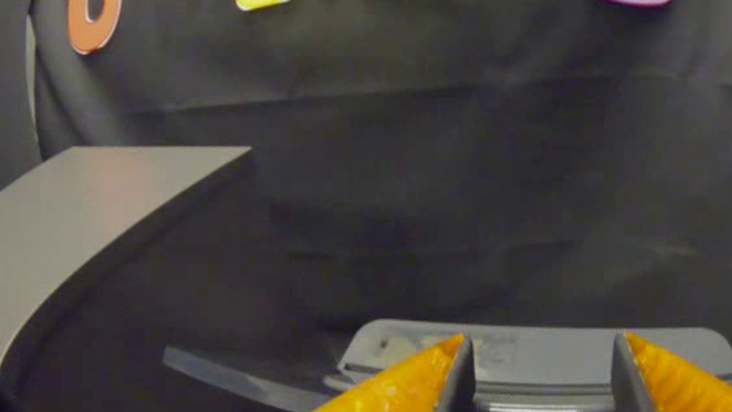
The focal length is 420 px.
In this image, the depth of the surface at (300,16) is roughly five hundred two millimetres.
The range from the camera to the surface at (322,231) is six hundred eighteen millimetres.
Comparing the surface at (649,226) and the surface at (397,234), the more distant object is the surface at (397,234).
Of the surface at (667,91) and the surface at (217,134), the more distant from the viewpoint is the surface at (217,134).
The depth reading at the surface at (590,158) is four hundred forty-one millimetres.
